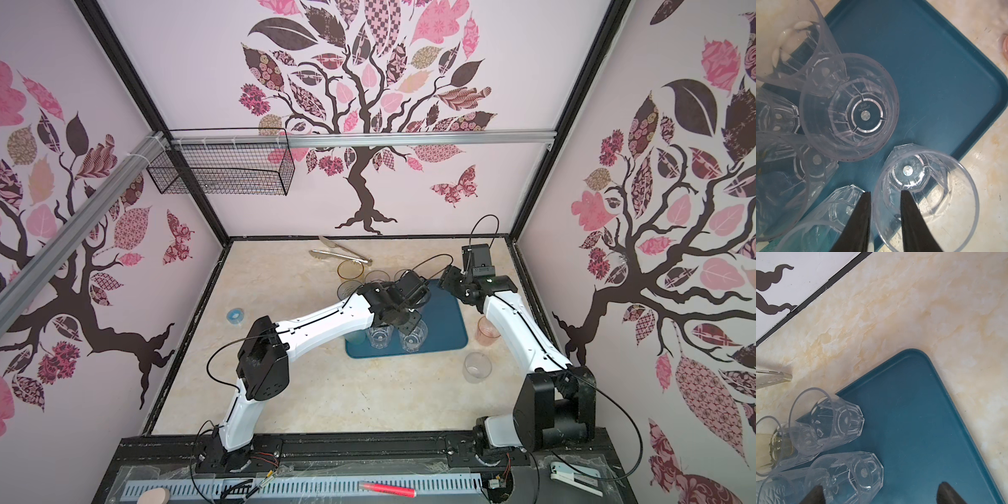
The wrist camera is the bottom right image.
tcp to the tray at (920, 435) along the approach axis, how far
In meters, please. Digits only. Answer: 0.139
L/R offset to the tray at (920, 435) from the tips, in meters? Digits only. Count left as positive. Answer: -0.062
